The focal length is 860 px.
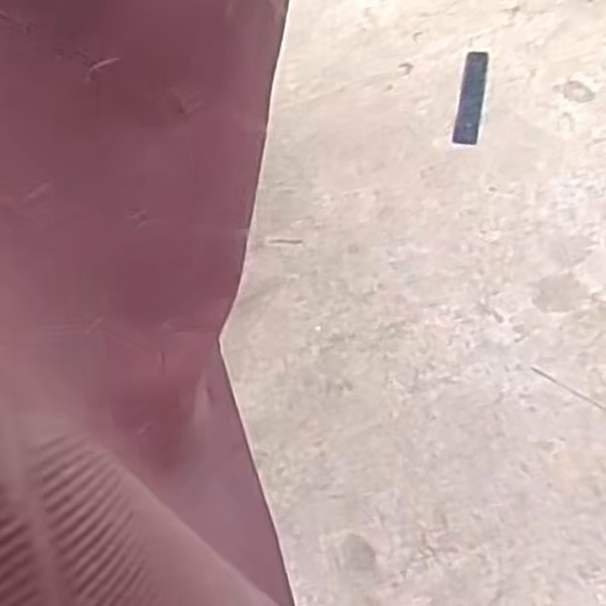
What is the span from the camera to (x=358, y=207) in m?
0.833

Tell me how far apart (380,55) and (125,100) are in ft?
2.285

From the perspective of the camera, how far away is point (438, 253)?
80.1 centimetres

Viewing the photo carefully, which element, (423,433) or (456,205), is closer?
(423,433)

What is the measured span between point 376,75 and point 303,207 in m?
0.191

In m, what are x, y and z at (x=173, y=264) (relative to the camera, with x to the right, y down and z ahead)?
(-0.055, -0.016, 0.366)

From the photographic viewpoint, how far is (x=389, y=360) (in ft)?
2.461

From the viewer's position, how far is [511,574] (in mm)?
656

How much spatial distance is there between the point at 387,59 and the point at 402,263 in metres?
0.266

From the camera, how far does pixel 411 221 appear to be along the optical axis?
2.685 feet

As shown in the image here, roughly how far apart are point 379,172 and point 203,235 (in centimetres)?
48.9

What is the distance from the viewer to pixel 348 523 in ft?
2.203

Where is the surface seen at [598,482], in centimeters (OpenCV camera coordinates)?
(23.1, 14.0, 68.5)

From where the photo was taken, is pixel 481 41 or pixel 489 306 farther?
pixel 481 41

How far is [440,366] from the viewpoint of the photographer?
74.4cm

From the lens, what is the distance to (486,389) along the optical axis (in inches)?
28.78

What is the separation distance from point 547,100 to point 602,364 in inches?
11.87

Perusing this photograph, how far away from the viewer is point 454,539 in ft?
2.194

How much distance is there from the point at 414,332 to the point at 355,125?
0.244 metres

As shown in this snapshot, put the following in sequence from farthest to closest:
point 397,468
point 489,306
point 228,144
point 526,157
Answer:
point 526,157 > point 489,306 > point 397,468 > point 228,144

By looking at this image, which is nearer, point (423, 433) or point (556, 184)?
point (423, 433)

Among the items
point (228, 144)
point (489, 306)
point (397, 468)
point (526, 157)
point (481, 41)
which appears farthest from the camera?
point (481, 41)

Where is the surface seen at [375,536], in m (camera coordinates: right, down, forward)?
(0.055, 0.178, 0.667)
